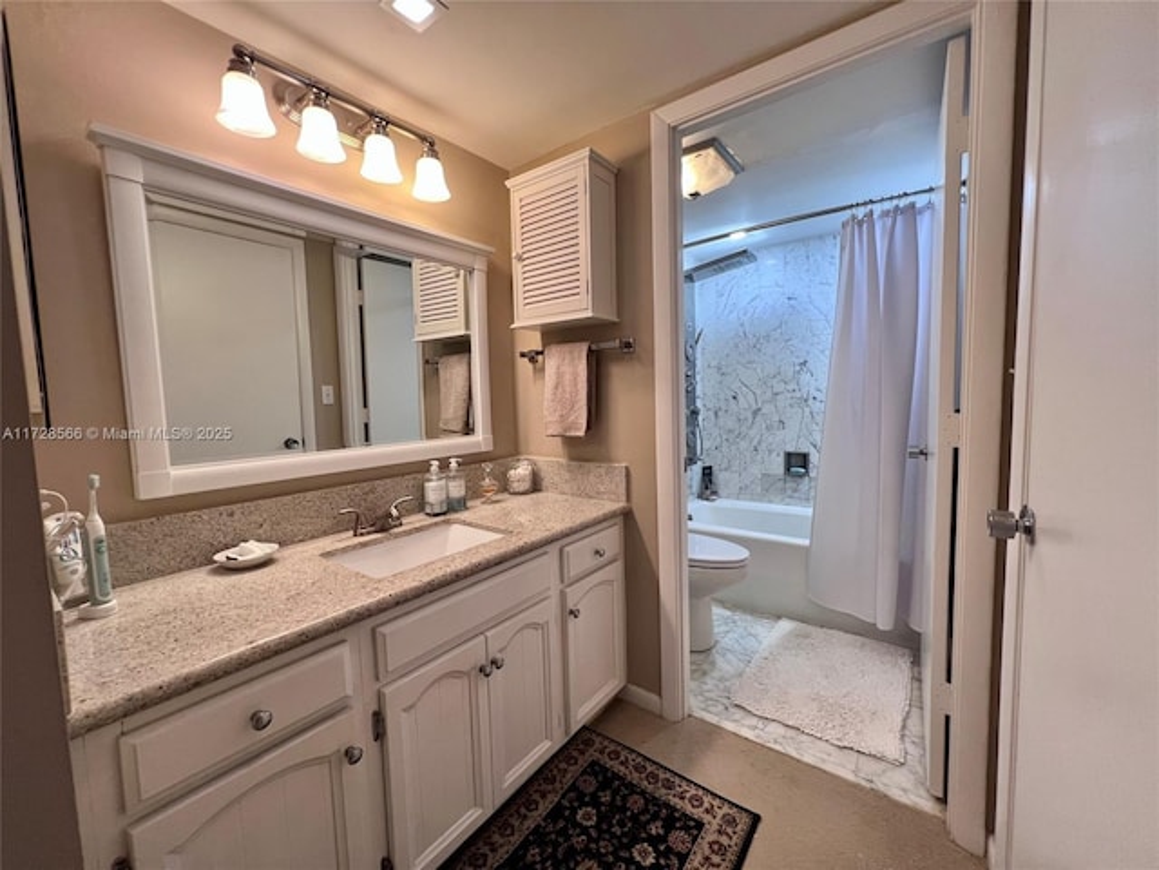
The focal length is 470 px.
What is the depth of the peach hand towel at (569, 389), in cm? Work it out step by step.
Edges: (567, 343), (566, 437)
True size: about 36.8 cm
Apparent size = sqrt((567 - 566)^2 + (437 - 343)^2) = 94 px
Distance from the camera = focal length * true size / apparent size = 470 * 36.8 / 94 = 184.0 cm
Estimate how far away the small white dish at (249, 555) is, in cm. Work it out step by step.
Edges: (213, 562), (279, 548)
True size: about 16.9 cm
Apparent size = sqrt((279 - 213)^2 + (562 - 548)^2) = 67 px
Distance from the camera = focal length * true size / apparent size = 470 * 16.9 / 67 = 118.6 cm
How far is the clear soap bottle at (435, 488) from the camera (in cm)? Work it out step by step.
Edges: (434, 460), (435, 516)
True size: about 19.7 cm
Apparent size = sqrt((435 - 434)^2 + (516 - 460)^2) = 56 px
Distance from the camera = focal length * true size / apparent size = 470 * 19.7 / 56 = 165.3 cm
